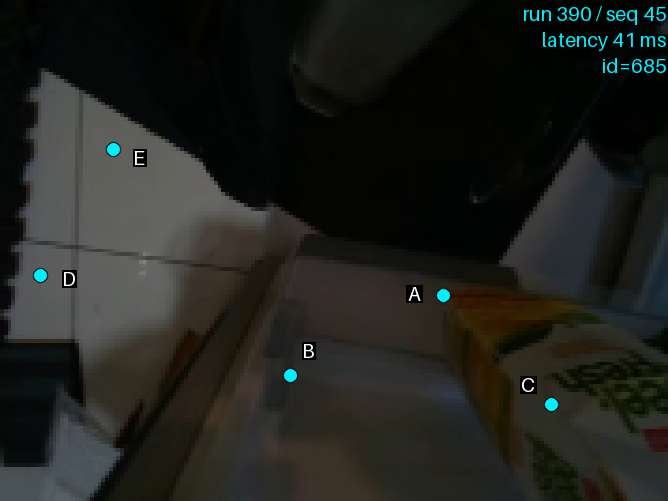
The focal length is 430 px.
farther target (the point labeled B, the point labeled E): the point labeled E
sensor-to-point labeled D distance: 65.3 cm
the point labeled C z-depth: 17.4 cm
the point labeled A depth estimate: 32.1 cm
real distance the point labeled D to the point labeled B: 56.3 cm
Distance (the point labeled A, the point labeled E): 53.6 cm
